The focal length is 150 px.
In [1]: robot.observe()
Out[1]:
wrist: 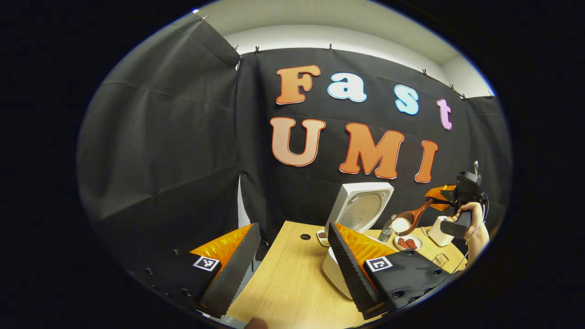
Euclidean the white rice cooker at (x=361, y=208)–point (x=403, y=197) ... 56.2 cm
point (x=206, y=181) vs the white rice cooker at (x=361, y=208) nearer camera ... the white rice cooker at (x=361, y=208)
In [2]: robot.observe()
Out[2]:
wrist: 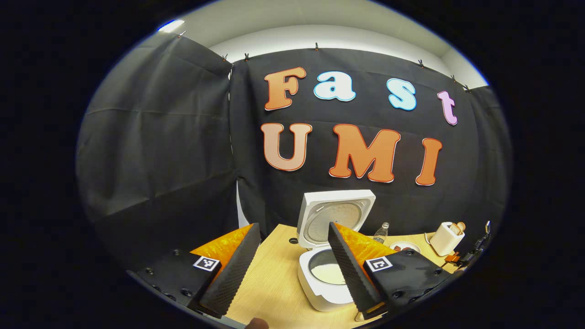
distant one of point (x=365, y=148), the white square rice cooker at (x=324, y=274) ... point (x=365, y=148)
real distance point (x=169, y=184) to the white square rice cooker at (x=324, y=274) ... 73.3 cm
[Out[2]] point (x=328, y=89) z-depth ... 66.8 cm
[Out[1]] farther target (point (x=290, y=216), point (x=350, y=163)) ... point (x=290, y=216)
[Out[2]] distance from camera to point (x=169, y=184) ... 45.9 cm
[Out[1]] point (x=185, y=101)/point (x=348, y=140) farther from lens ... point (x=348, y=140)
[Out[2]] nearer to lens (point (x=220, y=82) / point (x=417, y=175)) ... point (x=417, y=175)
